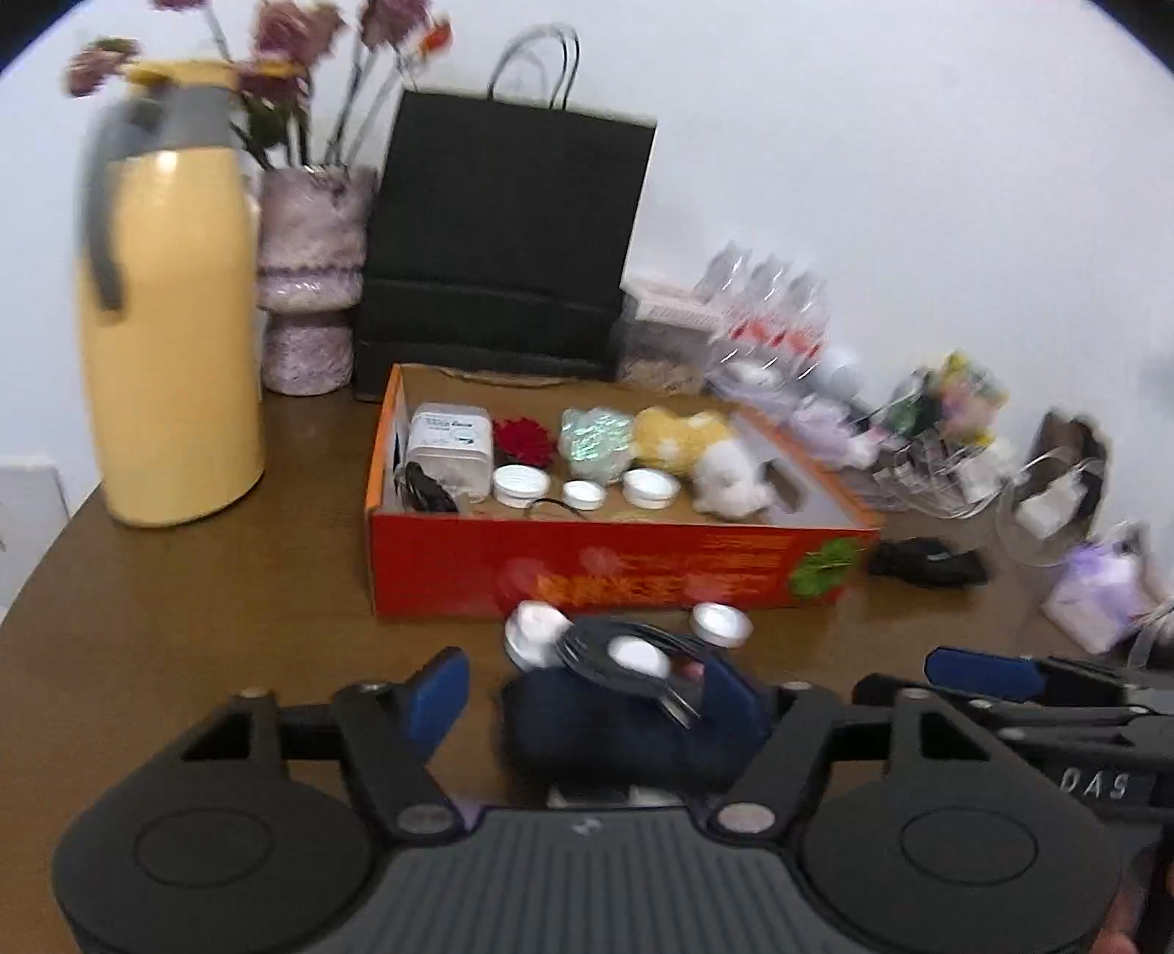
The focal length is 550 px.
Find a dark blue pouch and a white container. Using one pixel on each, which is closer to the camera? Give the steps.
Dark blue pouch: pixel (624, 722), depth ≈ 22.0 cm
White container: pixel (450, 444), depth ≈ 37.4 cm
Comparison: 22.0 < 37.4
Closer to the camera: dark blue pouch
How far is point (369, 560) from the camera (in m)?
0.258
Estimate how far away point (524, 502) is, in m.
0.399
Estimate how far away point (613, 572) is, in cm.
30.0
